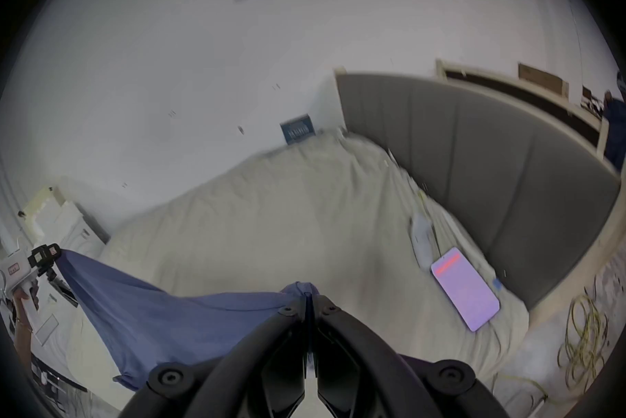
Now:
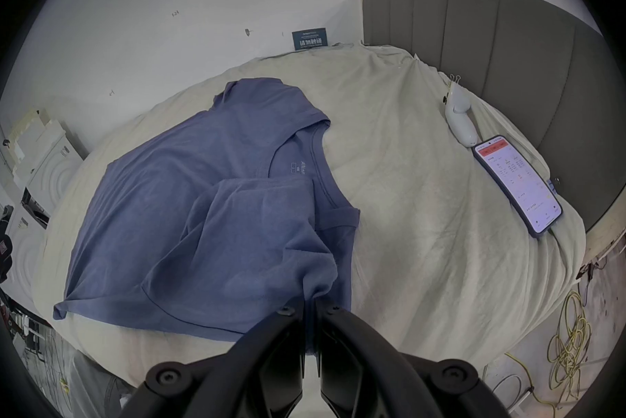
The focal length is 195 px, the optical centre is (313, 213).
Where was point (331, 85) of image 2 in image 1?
[324, 217]
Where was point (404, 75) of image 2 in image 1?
[381, 191]
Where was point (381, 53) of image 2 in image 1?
[360, 153]
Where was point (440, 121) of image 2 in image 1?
[407, 246]
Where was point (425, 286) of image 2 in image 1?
hidden
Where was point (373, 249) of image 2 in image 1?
hidden
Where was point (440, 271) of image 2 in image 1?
hidden
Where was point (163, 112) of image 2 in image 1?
[183, 222]
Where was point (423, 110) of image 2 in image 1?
[394, 237]
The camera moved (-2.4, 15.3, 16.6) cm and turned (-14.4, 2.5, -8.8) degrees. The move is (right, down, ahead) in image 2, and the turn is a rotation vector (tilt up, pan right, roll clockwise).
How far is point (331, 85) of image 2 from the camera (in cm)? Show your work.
In image 1: (324, 217)
Lens distortion: too large to triangulate
Depth ≈ 35.6 cm
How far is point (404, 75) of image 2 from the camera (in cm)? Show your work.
In image 1: (381, 191)
Lens distortion: too large to triangulate
Depth ≈ 33.5 cm
